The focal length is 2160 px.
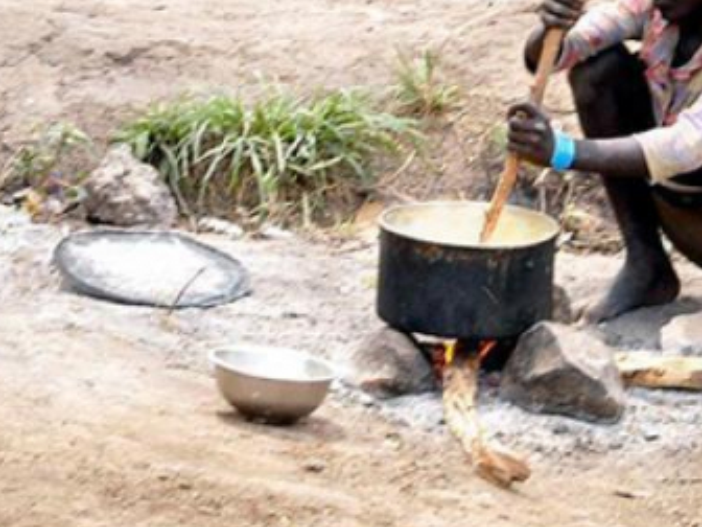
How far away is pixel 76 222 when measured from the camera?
6.19 meters

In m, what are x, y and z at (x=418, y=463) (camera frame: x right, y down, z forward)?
(0.14, 0.40, 4.37)

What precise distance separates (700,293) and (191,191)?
163cm

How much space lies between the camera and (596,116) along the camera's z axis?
5.17 m

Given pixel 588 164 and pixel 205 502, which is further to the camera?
pixel 588 164

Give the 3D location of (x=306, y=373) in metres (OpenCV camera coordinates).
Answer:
(-0.10, 0.23, 4.64)

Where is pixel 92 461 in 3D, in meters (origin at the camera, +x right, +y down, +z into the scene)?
(-0.46, 0.36, 3.93)

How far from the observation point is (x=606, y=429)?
467 centimetres

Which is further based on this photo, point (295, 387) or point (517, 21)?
point (517, 21)

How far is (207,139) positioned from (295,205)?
34 cm

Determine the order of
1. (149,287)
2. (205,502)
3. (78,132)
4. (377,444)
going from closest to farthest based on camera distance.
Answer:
(205,502) → (377,444) → (149,287) → (78,132)

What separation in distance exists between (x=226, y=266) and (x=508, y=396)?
1.08 m

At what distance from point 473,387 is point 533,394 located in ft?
0.44

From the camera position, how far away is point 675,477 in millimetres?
4444

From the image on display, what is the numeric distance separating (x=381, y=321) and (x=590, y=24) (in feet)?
2.82

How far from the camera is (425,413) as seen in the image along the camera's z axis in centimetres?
471

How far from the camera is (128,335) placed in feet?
16.7

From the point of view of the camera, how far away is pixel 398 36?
23.3 feet

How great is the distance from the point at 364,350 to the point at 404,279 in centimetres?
21

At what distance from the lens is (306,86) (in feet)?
22.4

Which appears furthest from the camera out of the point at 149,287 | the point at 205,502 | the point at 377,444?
the point at 149,287

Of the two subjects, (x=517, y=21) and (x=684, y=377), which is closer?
(x=684, y=377)

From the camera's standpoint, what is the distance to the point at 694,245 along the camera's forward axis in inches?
209
